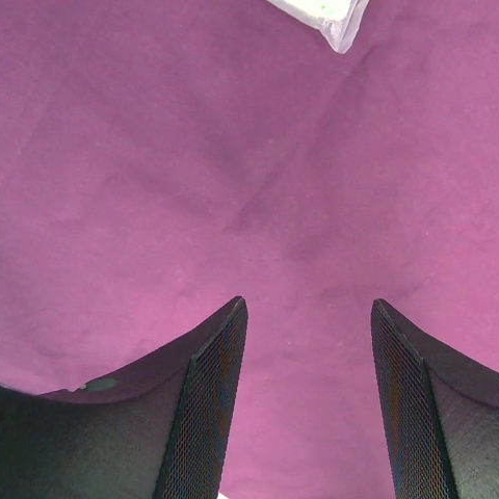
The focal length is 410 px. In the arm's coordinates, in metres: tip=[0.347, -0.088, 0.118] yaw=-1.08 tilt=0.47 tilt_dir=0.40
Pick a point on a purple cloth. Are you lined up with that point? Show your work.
Purple cloth: pixel (178, 155)
Going straight down, the gripper lands at: (301, 220)
Gap right in the picture ~ -0.068 m
Gap up in the picture ~ 0.040 m
Picture right, in the arm's axes = (cos(yaw), sin(yaw)) = (cos(-1.08), sin(-1.08)) = (0.471, -0.882)
Picture up, in the arm's axes = (-sin(yaw), cos(yaw)) = (0.882, 0.471)
Move = gap right * picture right + gap up * picture up = -0.068 * (0.471, -0.882) + 0.040 * (0.882, 0.471) = (0.003, 0.079) m
Target = tip + move = (0.347, -0.088) + (0.003, 0.079) = (0.350, -0.009) m
Distance to move = sqrt(0.003**2 + 0.079**2) = 0.079 m
Lined up (within 0.02 m)? 0.079 >= 0.02, so no
